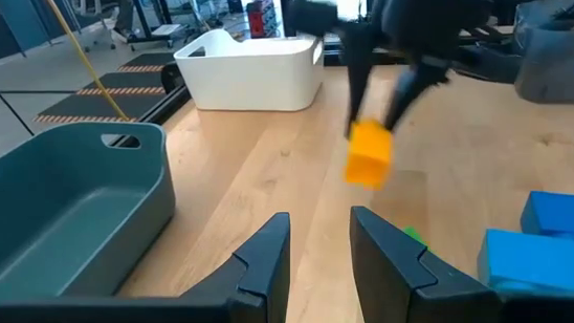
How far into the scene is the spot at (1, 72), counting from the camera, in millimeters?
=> It's roughly 3997 millimeters from the lens.
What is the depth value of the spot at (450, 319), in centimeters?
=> Close to 5.1 centimeters.
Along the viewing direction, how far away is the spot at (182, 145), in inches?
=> Somewhere near 16.7 inches.
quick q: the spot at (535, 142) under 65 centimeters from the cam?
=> Yes
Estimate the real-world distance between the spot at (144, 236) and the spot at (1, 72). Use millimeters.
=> My estimate is 5097 millimeters.
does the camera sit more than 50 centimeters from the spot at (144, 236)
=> No
